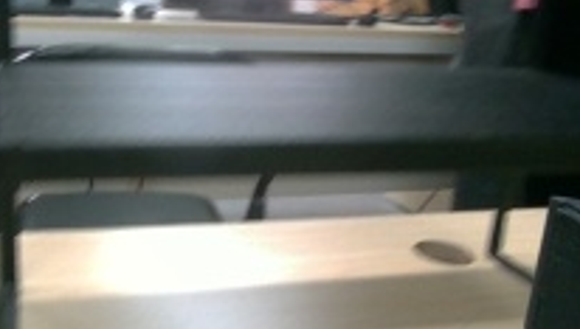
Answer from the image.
The spot at pixel [420, 52] has a depth from the camera of 178.4 cm.
Seen from the camera, the spot at pixel [232, 285] lies at a depth of 46.2 cm.
The z-distance from the camera to the spot at pixel [83, 26] is 144.3 cm.
Relative to the camera, the spot at pixel [319, 324] sits at a depth of 42.6 cm.
The spot at pixel [375, 302] and the spot at pixel [570, 49] sit about 130.7 cm from each other.
